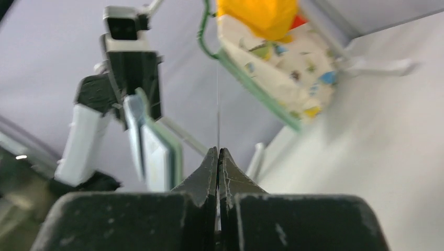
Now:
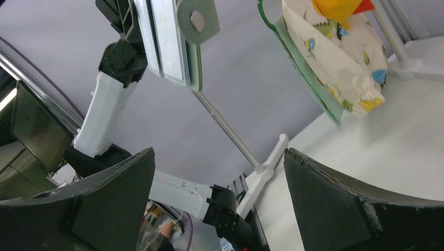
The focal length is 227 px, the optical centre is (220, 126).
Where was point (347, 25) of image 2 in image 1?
[289, 38]
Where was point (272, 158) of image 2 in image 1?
[252, 168]
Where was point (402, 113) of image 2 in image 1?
[353, 110]
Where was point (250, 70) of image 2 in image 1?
[216, 90]
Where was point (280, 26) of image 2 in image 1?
[223, 55]
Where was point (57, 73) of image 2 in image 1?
[34, 126]
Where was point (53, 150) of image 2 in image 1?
[40, 201]
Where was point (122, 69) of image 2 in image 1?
moved
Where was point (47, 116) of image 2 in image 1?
[28, 171]
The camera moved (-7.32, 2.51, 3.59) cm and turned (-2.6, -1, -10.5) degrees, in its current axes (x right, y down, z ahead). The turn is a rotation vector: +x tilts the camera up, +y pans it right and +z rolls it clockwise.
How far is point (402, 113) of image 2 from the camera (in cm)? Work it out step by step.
In image 1: (353, 110)
Lens distortion: small
Corrected for the turn = (353, 110) rotated by (2.6, 1, 10.5) degrees = (360, 125)
Shift in x = 360 - 402 = -42 px
Pixels from centre = 360 - 220 = 140 px
Depth = (focal length × move right - pixels from centre × move ahead) / shift = (227 × (-7.32) - 140 × 3.59) / (-42) = (-1661.64 - 502.6) / (-42) = -2164.24 / (-42) = 51.5 cm
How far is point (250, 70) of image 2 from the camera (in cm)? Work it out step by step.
In image 1: (216, 90)
Lens distortion: small
Corrected for the turn = (216, 90) rotated by (2.6, 1, 10.5) degrees = (228, 80)
Shift in x = 228 - 250 = -22 px
Pixels from centre = 228 - 220 = 8 px
Depth = (focal length × move right - pixels from centre × move ahead) / shift = (227 × (-7.32) - 8 × 3.59) / (-22) = (-1661.64 - 28.72) / (-22) = -1690.36 / (-22) = 76.8 cm
